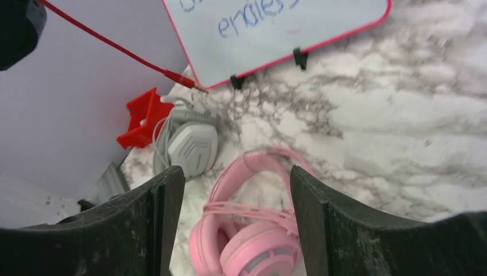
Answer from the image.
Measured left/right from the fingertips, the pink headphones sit 0.020 m to the right.
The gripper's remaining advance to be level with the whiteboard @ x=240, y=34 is 0.401 m.
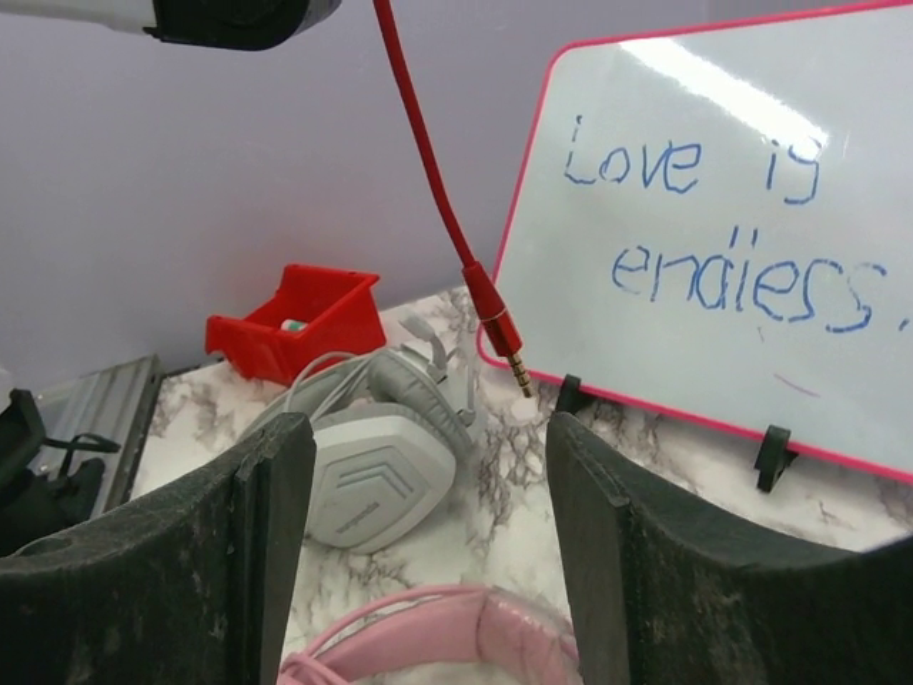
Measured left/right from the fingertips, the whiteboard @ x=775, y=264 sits 0.228 m to the right.
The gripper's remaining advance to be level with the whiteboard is 0.229 m.
